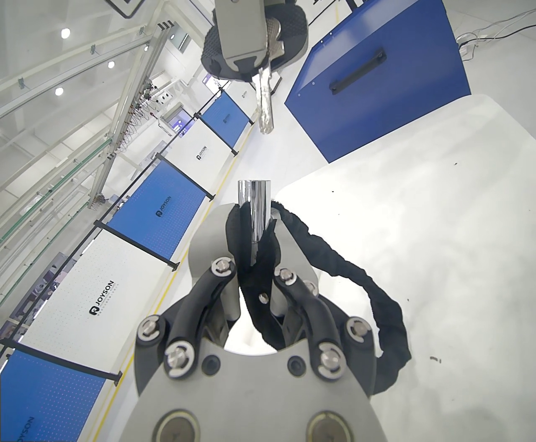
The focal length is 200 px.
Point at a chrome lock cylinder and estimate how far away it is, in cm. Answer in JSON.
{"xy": [254, 200], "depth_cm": 11.3}
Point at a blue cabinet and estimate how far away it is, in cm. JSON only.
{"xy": [377, 71], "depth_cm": 47.0}
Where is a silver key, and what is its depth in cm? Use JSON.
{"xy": [264, 104], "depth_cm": 10.3}
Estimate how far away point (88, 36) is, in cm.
316.0
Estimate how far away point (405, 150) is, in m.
0.44
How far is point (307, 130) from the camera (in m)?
0.65
